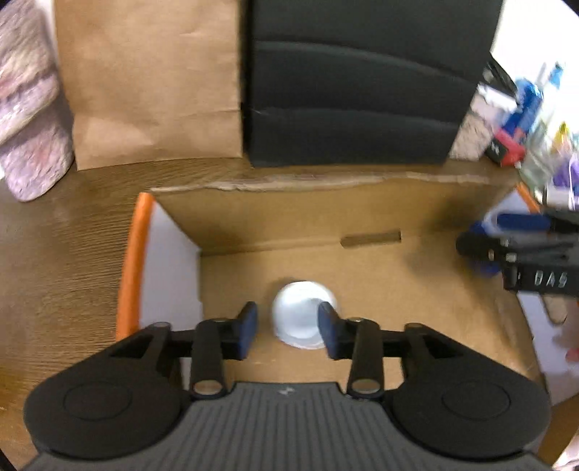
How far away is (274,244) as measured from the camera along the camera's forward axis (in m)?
0.20

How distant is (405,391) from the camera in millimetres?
54

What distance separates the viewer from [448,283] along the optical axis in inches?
7.99

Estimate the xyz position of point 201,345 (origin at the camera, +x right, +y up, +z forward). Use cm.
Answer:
(-2.8, -3.3, 8.0)

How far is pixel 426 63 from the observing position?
19.5cm

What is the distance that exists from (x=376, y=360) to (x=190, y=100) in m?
0.25

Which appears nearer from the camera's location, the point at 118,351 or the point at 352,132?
the point at 118,351

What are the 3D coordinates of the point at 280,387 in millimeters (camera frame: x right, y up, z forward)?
(-2, -36, 60)

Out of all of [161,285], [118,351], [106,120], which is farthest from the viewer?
[106,120]

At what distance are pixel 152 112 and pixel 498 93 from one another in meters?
0.40

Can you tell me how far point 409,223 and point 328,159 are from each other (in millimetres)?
116

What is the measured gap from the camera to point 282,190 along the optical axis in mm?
155

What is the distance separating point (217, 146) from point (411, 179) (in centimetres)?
18.8

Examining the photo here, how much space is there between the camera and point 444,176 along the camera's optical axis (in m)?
0.30

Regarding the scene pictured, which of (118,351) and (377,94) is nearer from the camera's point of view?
(118,351)

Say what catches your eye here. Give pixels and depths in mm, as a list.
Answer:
- brown paper bag (152, 79): 196 mm
- open cardboard box (289, 217): 177 mm
- wooden table (65, 254): 181 mm
- white cup (302, 313): 157 mm

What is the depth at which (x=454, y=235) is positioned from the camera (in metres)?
0.23

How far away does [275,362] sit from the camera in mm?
158
